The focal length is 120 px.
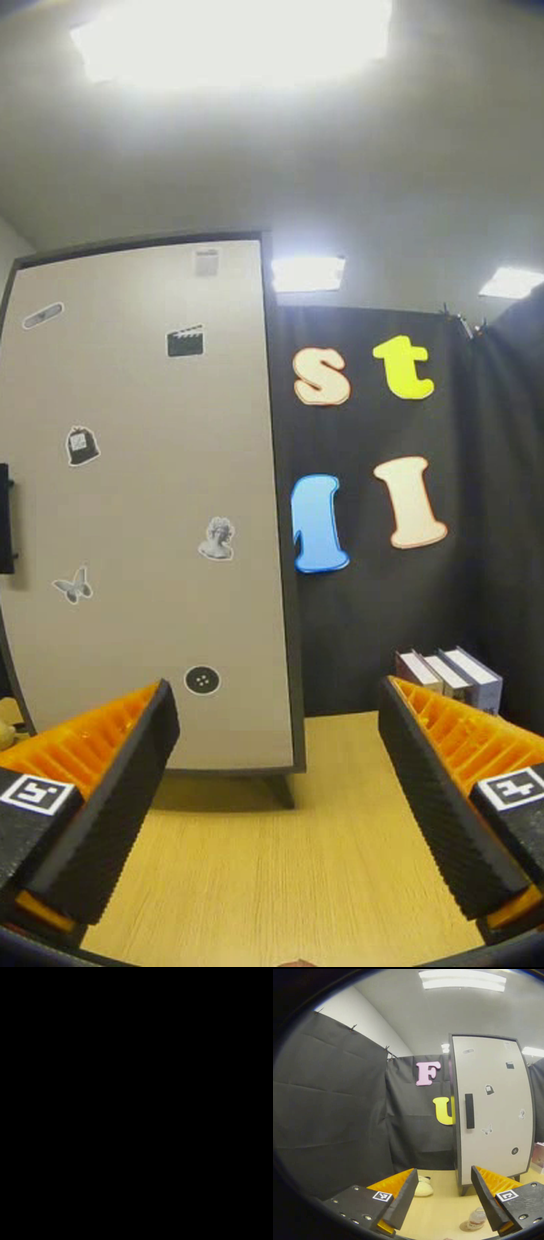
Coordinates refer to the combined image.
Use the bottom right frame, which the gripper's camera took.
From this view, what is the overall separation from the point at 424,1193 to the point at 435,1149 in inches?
20.98

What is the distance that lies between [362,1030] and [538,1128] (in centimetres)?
254.5

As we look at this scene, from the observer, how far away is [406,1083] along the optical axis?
129.0cm

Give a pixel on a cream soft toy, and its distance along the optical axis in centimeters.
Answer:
(422, 1188), 49.3 centimeters

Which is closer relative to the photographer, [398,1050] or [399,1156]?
[399,1156]

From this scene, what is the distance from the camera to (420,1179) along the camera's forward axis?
0.57m

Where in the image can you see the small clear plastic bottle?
(476,1218)

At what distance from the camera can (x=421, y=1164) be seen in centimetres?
97.9

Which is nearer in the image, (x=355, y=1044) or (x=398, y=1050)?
(x=355, y=1044)

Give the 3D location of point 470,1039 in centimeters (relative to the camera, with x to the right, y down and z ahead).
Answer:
(28.3, -38.1, 46.4)

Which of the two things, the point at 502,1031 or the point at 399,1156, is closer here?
the point at 399,1156

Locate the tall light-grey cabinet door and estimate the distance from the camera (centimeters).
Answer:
[494, 1108], 39.2 centimeters

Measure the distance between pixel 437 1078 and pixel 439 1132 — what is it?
686 mm

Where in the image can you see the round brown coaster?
[464,1227]

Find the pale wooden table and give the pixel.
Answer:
(437,1209)

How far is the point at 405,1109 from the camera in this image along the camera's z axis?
1163 millimetres

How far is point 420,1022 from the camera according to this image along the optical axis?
1.98 m

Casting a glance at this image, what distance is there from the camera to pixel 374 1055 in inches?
46.95

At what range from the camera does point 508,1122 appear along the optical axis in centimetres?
36.5

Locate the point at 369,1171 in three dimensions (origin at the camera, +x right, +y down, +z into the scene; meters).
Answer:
(-0.369, 0.597, 0.812)

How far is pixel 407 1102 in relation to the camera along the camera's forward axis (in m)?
1.19

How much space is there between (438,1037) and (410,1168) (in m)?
3.02
